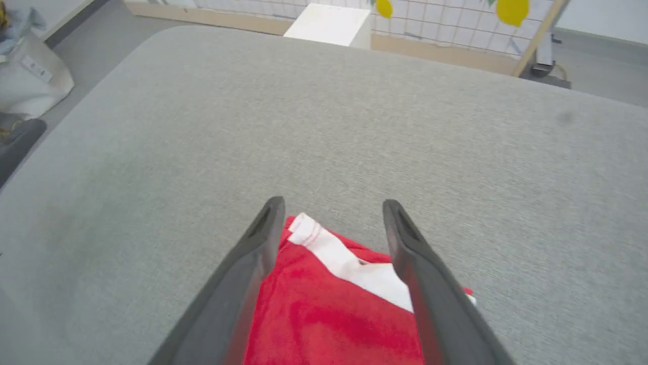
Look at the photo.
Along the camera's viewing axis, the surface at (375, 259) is 20 centimeters out.
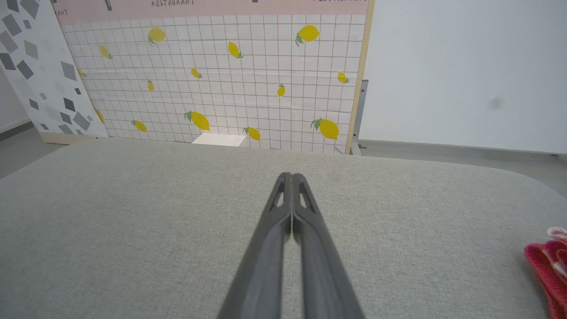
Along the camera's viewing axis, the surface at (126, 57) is 85 centimeters out.
